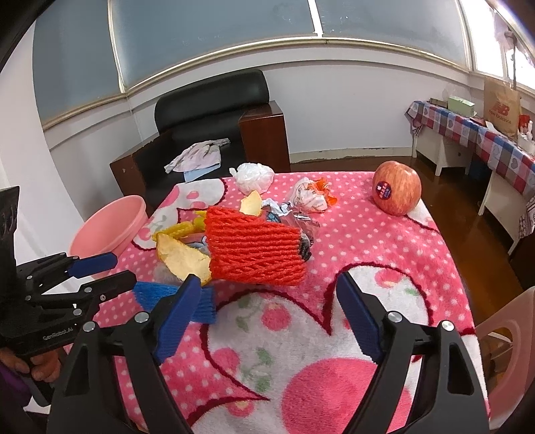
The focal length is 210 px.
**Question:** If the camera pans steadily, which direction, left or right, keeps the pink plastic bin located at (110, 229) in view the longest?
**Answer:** left

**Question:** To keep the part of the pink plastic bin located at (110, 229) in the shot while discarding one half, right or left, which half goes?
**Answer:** right

